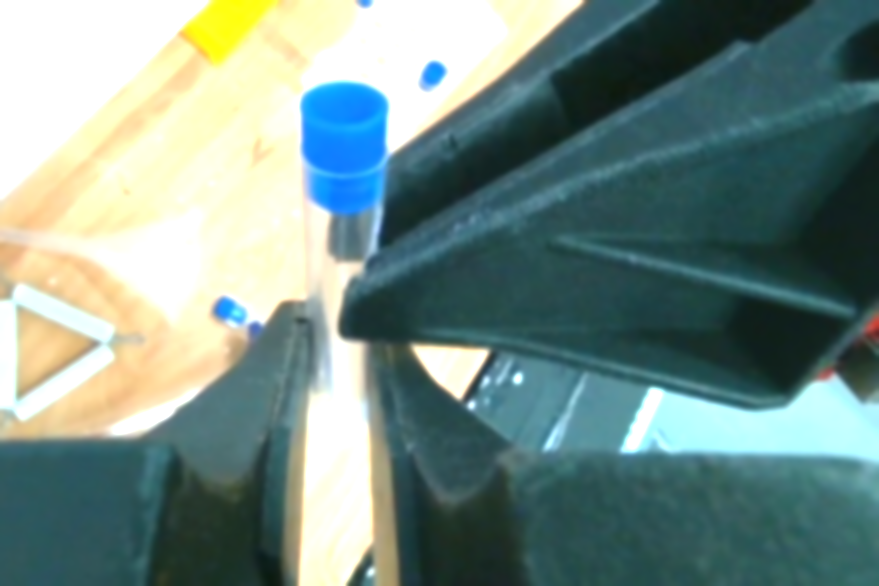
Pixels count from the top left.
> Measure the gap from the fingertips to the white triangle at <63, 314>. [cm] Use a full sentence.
The distance from the fingertips to the white triangle at <63, 314> is 26.9 cm.
